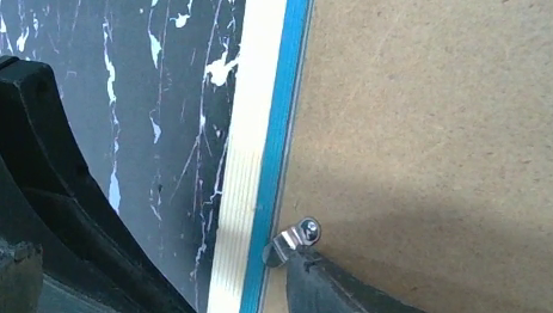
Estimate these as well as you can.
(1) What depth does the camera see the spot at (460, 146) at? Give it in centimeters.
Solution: 11.9 centimeters
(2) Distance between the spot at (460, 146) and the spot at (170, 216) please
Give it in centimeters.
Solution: 12.9 centimeters
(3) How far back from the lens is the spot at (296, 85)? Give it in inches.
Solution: 5.8 inches
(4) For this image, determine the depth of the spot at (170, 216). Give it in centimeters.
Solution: 21.4 centimeters
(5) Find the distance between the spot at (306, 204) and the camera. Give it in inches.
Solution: 5.9 inches
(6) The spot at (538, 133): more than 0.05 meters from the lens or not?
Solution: yes
